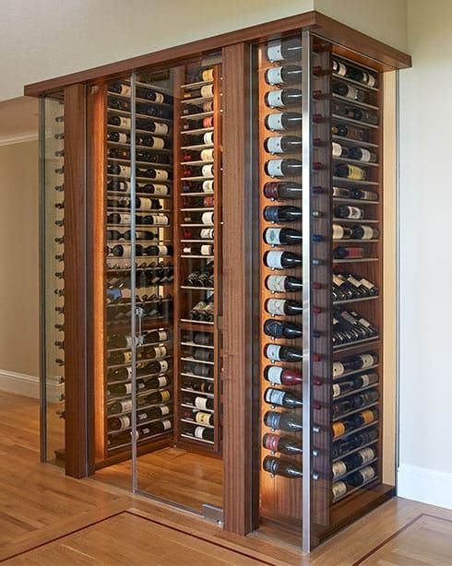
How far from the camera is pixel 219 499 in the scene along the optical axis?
3.88 metres

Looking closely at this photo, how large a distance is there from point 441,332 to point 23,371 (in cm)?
453

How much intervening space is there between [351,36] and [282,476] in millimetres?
2215

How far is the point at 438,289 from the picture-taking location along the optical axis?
400 cm

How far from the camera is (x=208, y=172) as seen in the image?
385 centimetres

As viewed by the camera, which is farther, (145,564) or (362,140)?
(362,140)

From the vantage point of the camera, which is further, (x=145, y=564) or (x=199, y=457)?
(x=199, y=457)

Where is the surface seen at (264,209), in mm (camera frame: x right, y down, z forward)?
(193, -371, 3629)

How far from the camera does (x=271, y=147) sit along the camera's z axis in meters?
3.57

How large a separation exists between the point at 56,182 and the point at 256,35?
1.90 metres

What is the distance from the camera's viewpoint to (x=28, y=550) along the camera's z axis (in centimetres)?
351

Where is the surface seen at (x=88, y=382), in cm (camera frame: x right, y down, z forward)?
(-88, 63, 460)

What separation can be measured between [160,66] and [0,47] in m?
1.70

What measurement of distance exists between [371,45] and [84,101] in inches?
72.5

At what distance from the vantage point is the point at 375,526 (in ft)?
12.3

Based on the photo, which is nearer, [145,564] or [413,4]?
[145,564]

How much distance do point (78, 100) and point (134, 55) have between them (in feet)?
1.90

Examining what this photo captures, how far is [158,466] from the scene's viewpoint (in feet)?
13.7

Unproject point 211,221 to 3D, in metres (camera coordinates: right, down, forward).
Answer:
(-0.08, -0.33, 3.85)

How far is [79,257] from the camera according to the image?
180 inches

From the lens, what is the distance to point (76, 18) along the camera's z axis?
4.51 metres
